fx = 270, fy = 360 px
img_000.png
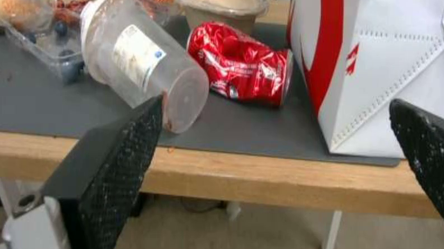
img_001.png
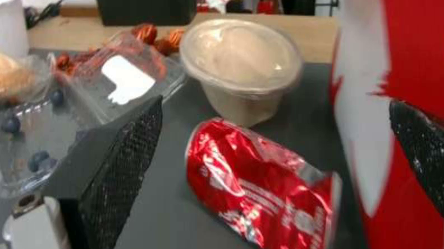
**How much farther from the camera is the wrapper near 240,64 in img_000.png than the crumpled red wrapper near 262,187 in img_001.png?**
4.2 inches.

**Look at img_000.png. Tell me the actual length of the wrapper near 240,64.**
5.4 inches.

